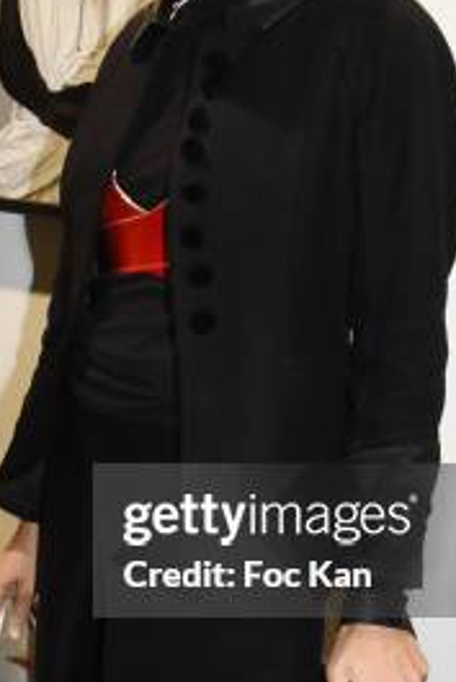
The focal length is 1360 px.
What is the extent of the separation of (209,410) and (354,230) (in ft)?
0.68

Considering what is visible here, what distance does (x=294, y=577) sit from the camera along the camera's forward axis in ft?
4.14

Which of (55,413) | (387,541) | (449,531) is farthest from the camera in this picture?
(449,531)

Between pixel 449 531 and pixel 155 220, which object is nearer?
pixel 155 220

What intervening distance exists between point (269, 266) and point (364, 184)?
0.37 ft

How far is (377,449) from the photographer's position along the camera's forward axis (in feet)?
3.86

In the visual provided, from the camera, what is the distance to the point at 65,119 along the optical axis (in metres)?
1.78

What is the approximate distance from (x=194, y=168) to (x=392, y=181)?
180 mm

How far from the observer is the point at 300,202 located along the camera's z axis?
121cm

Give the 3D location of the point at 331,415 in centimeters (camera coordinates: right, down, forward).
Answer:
(10, 7, 126)

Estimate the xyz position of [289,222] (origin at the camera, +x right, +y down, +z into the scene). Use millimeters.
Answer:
(55, -106, 1207)

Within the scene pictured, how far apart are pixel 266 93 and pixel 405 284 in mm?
216

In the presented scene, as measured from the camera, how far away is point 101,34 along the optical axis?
1.75 m

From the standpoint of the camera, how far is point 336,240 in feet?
4.00

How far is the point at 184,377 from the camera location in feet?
4.03

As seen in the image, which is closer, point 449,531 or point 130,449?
point 130,449

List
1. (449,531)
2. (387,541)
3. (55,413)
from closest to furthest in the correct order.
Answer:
(387,541) < (55,413) < (449,531)

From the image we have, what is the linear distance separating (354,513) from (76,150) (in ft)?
1.57

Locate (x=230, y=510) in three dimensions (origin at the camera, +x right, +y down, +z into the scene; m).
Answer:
(0.00, 0.16, 1.25)

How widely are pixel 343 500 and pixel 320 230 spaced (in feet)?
0.79

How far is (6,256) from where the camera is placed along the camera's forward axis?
6.22 ft

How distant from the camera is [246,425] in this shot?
1.23 m

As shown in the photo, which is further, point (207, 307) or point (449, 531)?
point (449, 531)
